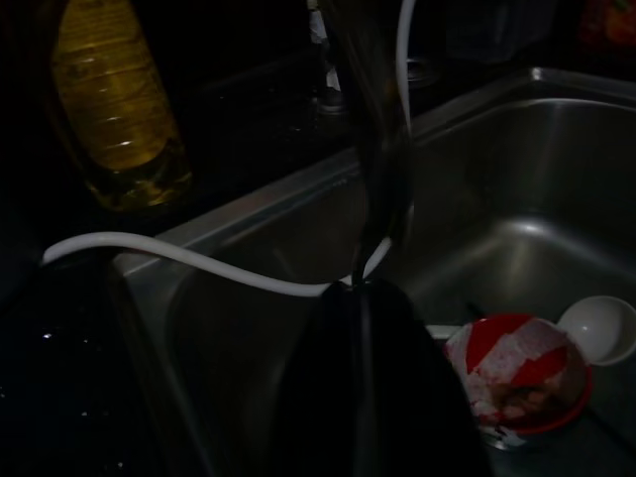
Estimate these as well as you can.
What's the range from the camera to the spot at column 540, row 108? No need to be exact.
Around 46 cm.

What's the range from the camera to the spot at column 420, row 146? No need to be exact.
Around 40 cm.

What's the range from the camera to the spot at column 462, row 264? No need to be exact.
Around 50 cm.

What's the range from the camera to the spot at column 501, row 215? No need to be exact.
Around 52 cm.

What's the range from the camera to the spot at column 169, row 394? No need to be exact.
Around 22 cm.

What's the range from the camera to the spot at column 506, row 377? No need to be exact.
Around 40 cm.

